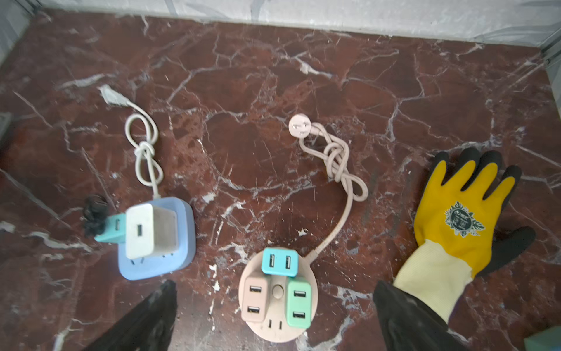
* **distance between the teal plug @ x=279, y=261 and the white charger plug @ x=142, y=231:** 16.0 cm
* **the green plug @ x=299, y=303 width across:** 2.6 cm
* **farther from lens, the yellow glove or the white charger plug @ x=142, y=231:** the yellow glove
